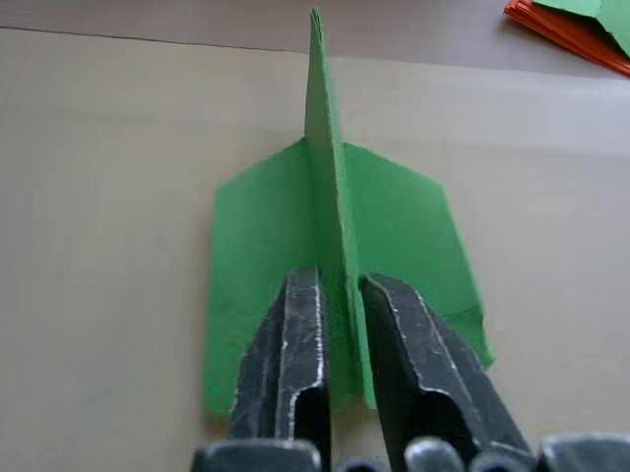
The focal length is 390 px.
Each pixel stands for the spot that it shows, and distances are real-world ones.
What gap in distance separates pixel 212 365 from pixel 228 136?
0.096 m

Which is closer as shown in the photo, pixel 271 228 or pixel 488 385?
pixel 488 385

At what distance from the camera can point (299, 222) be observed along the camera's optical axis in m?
0.136

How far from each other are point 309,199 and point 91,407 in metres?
0.092

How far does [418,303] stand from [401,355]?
0.047ft

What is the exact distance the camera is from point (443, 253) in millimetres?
138

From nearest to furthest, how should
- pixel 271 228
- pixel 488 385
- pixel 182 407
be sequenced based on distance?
pixel 488 385
pixel 182 407
pixel 271 228

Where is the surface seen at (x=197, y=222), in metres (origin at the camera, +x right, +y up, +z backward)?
(-0.043, 0.004, -0.140)

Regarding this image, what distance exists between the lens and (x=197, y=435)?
0.103 meters

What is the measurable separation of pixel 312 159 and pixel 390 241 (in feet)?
0.136

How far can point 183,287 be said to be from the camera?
0.126 meters

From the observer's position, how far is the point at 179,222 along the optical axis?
0.457 ft

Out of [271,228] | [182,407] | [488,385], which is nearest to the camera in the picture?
[488,385]

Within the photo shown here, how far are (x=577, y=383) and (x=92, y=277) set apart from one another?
6.28 inches

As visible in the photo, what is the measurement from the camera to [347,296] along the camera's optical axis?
9.4 centimetres

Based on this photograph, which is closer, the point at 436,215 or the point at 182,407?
the point at 182,407

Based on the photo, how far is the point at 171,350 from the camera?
0.115 m

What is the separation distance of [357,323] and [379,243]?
0.168 ft

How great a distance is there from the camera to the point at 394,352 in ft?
0.218

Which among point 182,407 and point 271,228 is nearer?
point 182,407

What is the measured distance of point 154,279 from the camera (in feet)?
0.416

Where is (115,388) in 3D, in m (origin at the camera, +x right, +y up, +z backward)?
(-0.057, -0.044, -0.108)

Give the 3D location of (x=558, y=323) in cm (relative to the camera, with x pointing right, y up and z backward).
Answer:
(8.3, -3.1, -13.0)
